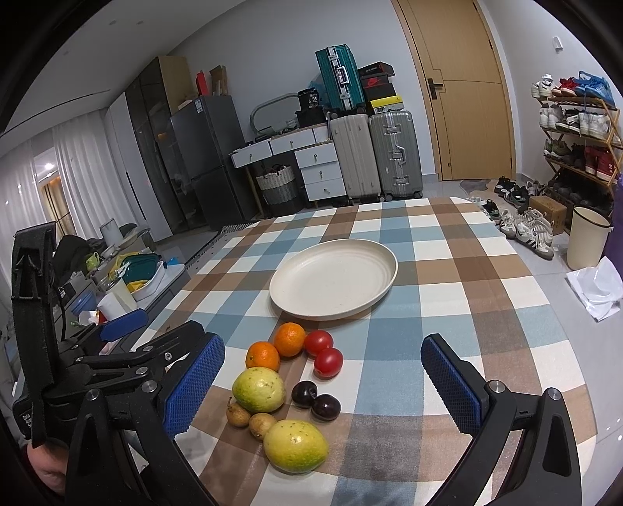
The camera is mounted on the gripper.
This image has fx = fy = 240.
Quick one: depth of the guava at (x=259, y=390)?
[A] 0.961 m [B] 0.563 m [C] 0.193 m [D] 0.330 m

[C] 0.193 m

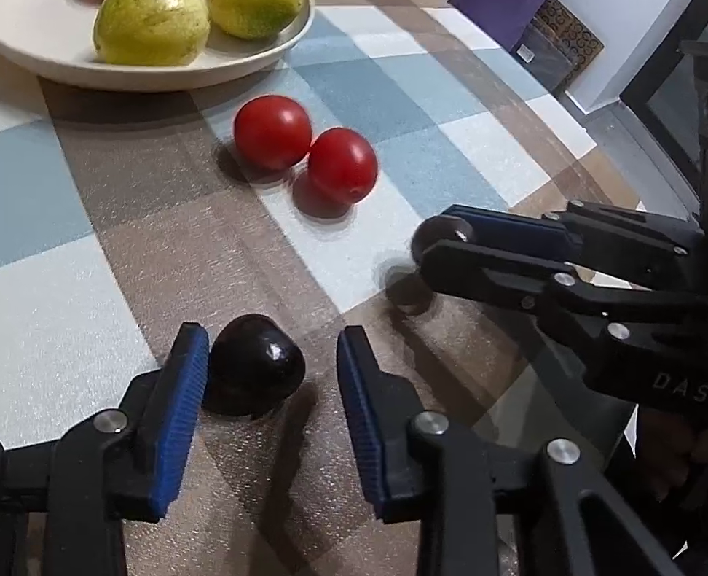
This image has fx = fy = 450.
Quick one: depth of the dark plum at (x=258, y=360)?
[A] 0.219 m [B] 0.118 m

[B] 0.118 m

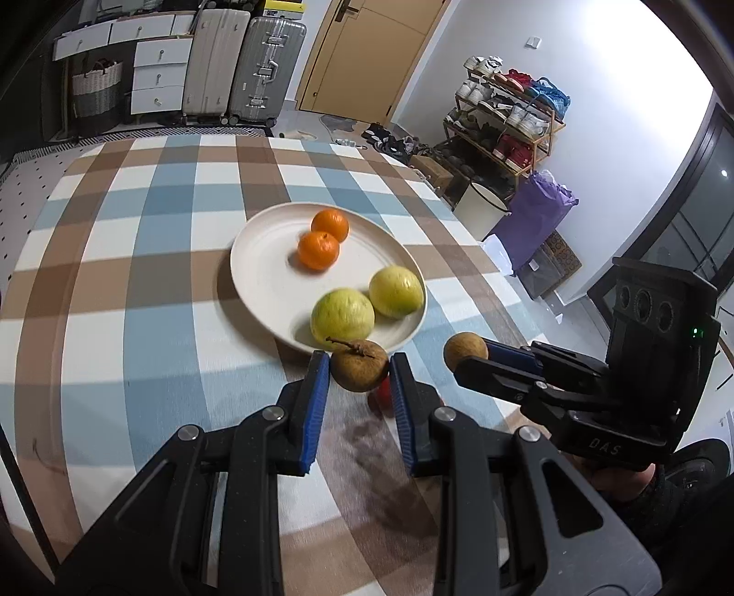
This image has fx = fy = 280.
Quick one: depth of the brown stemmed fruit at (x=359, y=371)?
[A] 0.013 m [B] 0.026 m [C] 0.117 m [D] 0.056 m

[C] 0.117 m

